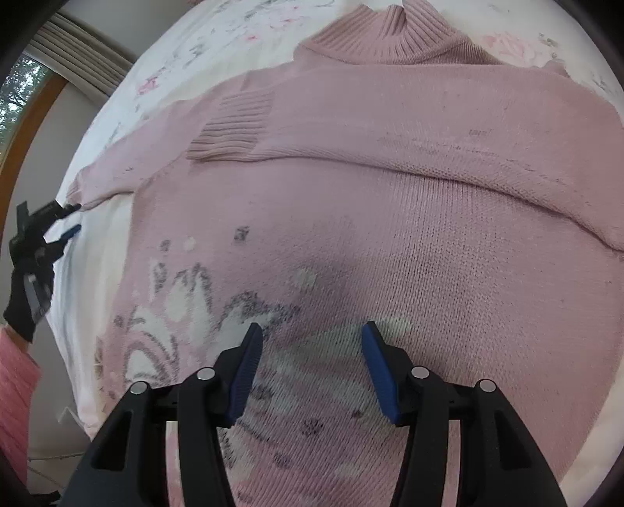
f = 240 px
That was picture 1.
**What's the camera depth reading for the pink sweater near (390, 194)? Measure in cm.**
12.6

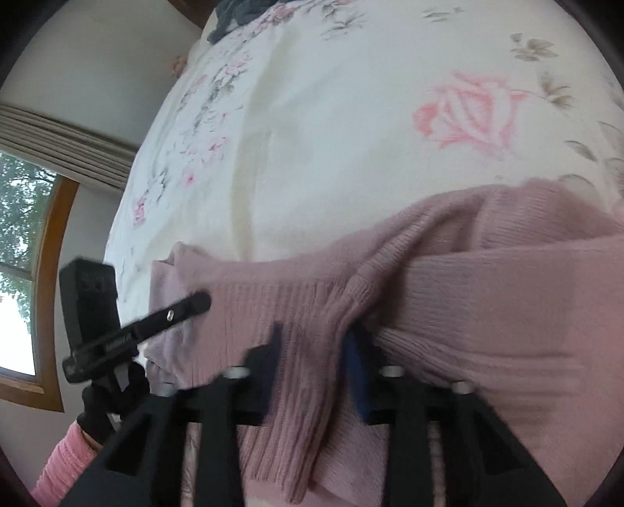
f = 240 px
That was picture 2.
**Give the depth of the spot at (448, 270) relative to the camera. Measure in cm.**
8.6

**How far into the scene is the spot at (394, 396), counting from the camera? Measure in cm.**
6.4

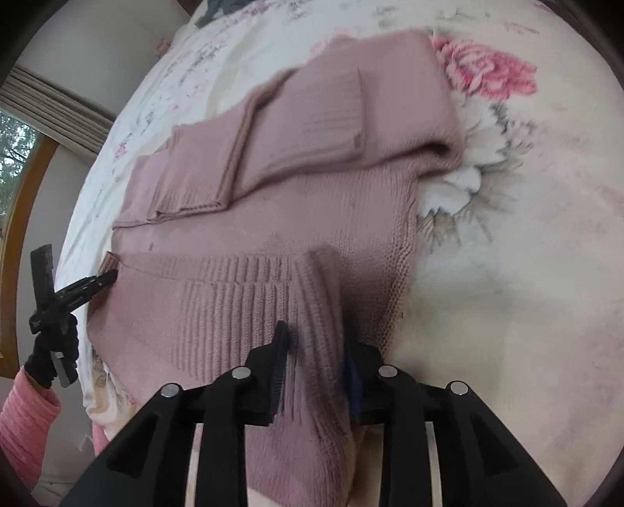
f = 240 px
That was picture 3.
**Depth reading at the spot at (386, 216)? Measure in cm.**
11.7

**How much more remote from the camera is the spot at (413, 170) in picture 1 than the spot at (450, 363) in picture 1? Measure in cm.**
2.8

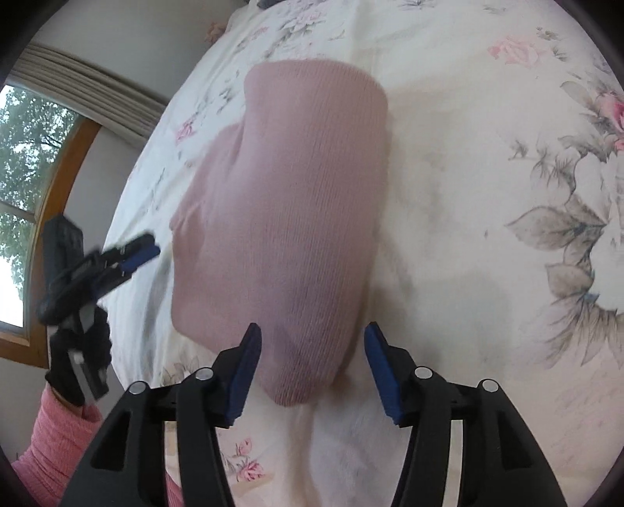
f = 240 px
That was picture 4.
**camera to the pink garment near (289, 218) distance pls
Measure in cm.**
14.1

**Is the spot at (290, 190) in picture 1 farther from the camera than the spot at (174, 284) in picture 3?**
No.

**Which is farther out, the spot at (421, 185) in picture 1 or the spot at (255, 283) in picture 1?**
spot at (255, 283) in picture 1

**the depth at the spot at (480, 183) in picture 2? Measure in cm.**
9.3

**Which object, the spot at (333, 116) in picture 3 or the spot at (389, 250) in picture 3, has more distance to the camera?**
spot at (333, 116) in picture 3

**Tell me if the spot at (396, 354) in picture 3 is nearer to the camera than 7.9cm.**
No.

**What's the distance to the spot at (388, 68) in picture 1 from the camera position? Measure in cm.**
14.8

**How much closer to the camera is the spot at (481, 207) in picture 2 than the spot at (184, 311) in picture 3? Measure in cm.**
9.0

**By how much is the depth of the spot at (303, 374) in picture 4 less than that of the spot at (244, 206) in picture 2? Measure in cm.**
7.9

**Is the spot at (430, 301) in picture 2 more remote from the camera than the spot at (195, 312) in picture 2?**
No.

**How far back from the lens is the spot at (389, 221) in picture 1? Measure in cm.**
12.3

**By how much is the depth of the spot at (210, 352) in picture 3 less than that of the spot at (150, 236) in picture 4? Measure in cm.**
6.6

